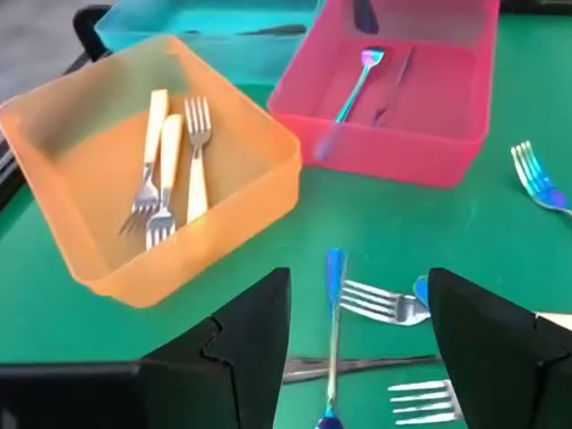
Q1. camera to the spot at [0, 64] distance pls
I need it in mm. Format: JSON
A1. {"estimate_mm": 2218}

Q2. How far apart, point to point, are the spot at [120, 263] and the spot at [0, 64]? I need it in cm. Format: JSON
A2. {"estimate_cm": 247.4}

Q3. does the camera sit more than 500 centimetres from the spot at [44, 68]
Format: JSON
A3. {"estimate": false}

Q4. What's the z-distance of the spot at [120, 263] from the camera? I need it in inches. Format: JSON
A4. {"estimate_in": 13.6}

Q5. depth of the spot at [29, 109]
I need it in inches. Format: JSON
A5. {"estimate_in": 15.8}

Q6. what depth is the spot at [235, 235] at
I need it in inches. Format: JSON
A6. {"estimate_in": 12.9}

